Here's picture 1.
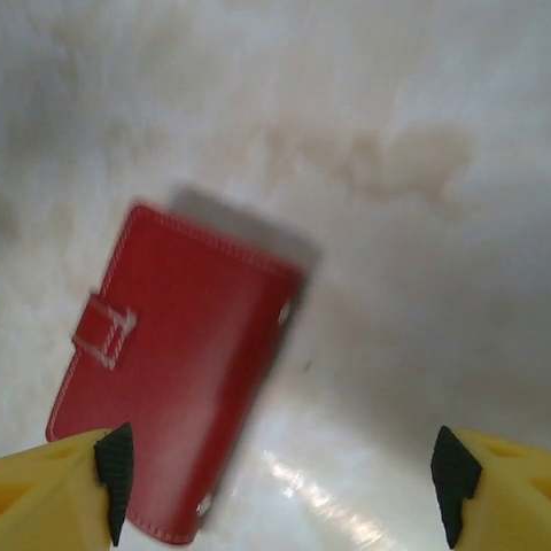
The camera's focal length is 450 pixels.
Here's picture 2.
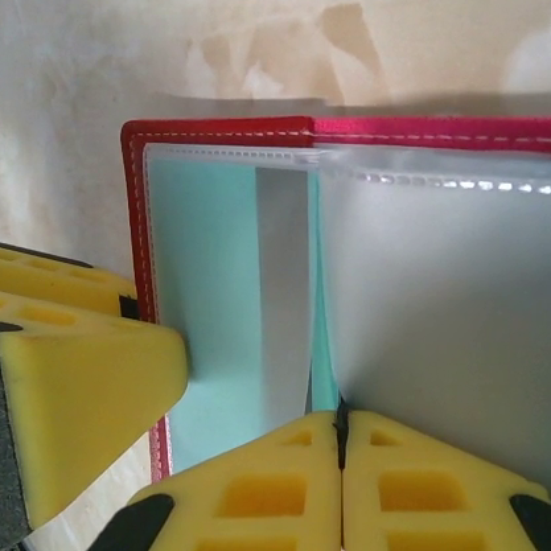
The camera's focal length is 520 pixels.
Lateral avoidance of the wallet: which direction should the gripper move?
Left.
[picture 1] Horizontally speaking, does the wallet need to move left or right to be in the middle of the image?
Right.
